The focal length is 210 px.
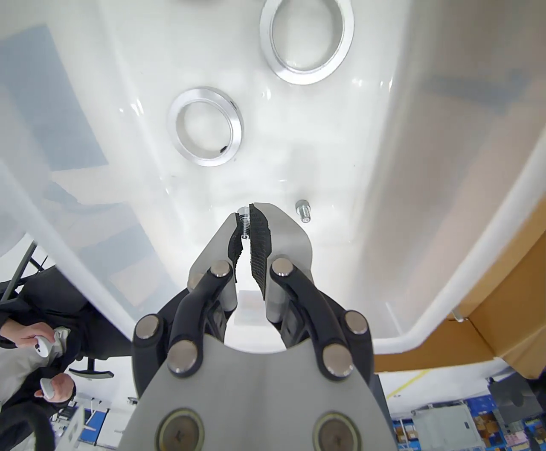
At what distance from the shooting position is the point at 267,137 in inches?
5.90

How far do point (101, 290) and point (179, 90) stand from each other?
5.15 inches

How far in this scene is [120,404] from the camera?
3470mm

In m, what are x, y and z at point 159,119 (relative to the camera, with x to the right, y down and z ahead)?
(-0.075, -0.070, 0.145)

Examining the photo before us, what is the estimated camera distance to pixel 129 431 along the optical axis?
0.043 meters

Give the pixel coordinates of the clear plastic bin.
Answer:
[324, 145]

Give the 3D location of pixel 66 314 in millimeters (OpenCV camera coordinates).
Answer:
(-744, 365, 734)

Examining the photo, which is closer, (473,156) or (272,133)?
(473,156)

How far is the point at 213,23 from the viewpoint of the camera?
0.111 m

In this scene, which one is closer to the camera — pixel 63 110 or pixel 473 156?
pixel 473 156

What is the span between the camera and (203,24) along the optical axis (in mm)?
112

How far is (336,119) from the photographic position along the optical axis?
13.9cm

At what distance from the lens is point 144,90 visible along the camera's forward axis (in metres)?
0.134

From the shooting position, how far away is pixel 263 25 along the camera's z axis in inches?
4.12

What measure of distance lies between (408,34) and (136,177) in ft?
0.706

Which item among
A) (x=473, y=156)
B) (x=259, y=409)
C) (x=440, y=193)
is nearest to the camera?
(x=259, y=409)

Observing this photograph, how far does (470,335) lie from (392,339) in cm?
27.4

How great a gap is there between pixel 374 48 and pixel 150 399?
0.184m
